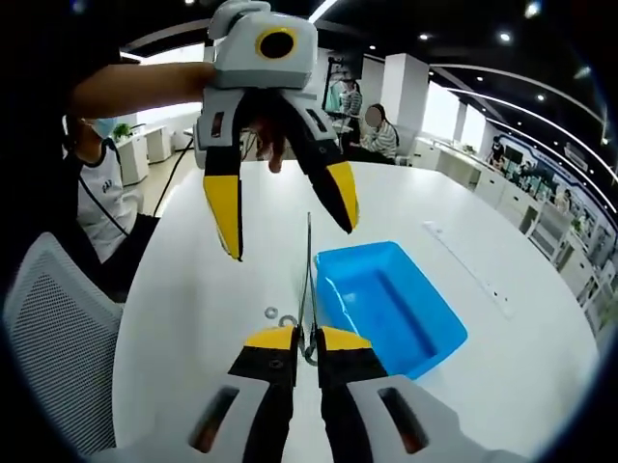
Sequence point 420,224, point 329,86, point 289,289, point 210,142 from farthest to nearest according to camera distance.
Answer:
1. point 329,86
2. point 420,224
3. point 289,289
4. point 210,142

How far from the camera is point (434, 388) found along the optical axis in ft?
0.475

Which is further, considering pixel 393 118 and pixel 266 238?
pixel 393 118

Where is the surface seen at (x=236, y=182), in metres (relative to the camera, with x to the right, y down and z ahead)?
(-0.044, -0.031, 0.112)

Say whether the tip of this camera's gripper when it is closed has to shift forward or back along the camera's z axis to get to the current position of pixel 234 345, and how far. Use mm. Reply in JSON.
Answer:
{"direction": "forward", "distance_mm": 55}

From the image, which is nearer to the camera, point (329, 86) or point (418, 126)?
point (329, 86)

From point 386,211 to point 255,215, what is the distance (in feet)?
0.959

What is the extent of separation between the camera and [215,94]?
112mm

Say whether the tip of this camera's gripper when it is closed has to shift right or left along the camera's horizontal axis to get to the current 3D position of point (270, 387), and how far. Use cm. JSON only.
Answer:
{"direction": "left", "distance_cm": 1.7}

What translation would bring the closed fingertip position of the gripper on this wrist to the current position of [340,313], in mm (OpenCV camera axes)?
(25, 13, 61)

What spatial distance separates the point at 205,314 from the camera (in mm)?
204

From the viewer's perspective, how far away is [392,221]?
0.416 m

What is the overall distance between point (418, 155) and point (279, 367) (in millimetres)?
3496

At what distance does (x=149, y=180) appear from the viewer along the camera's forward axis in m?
2.286

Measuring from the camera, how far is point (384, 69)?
2971mm

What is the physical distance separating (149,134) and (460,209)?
4.290 m

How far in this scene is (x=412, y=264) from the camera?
0.232 m

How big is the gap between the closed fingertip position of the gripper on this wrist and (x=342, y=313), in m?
0.063

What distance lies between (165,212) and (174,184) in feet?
7.669

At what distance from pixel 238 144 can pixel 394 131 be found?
2.190 m

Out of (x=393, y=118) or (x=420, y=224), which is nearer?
(x=420, y=224)

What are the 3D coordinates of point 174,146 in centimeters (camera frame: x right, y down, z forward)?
(-283.8, -188.2, 327.6)

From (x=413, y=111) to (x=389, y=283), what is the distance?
433.3 centimetres

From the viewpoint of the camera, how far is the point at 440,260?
1.061 feet

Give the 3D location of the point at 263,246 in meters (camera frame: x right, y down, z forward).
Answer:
(-0.073, 0.016, 0.314)

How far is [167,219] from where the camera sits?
348mm

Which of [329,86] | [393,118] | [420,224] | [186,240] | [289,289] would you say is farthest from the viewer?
[393,118]
